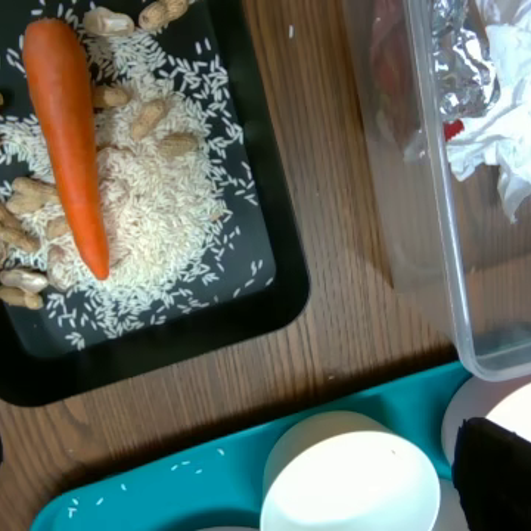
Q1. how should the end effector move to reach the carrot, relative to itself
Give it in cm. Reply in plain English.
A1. Move 8cm to the left, 6cm up and 18cm forward.

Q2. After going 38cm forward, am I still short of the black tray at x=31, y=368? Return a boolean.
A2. False

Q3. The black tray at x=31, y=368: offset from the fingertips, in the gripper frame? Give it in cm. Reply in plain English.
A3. The hand-frame displacement from the fingertips to the black tray at x=31, y=368 is 12cm to the left, 11cm down and 16cm forward.

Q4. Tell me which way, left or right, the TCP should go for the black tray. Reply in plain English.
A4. I'm going with left.

